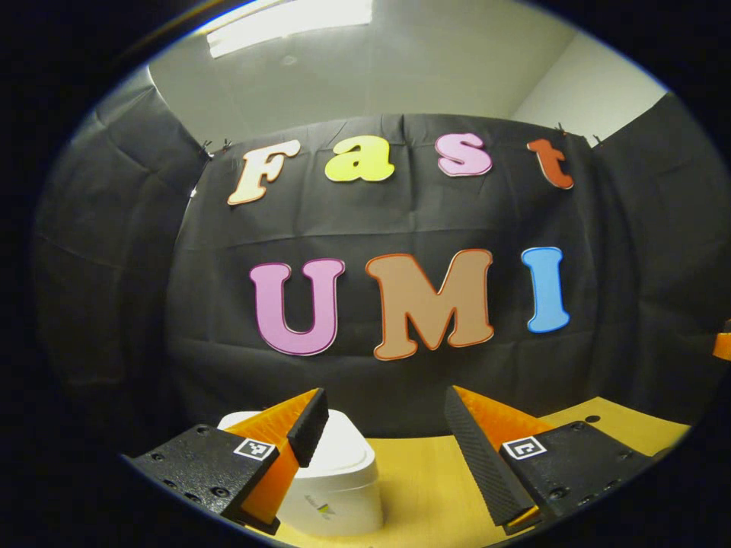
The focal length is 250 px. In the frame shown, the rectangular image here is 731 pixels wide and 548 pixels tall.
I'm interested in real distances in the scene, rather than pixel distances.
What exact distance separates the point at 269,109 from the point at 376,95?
925 millimetres

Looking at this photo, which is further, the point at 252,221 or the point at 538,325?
the point at 252,221

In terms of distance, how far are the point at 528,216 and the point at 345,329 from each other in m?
0.618

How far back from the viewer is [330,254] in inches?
24.71

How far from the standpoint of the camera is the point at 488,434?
74mm

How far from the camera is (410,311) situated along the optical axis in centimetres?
56.1

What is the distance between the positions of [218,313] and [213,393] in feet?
1.081

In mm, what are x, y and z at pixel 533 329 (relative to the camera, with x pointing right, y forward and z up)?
(440, 508, -170)

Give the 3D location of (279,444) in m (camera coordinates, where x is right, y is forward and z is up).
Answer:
(-0.040, 0.075, -0.083)

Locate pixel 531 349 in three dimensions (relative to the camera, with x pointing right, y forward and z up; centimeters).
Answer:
(44.0, 50.2, -23.3)

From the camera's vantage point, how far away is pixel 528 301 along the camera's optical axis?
523 millimetres

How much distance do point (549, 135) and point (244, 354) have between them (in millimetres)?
1369

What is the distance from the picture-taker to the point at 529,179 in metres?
0.562

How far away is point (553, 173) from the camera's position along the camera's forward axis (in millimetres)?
544

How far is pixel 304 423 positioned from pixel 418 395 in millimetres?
551

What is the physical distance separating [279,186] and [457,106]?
1.716 metres

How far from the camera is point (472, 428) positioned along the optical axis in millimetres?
83

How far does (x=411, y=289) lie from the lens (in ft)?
1.839

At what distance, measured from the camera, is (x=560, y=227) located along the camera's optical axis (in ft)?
1.709

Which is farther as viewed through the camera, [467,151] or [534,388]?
[467,151]

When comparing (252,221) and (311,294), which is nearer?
(311,294)
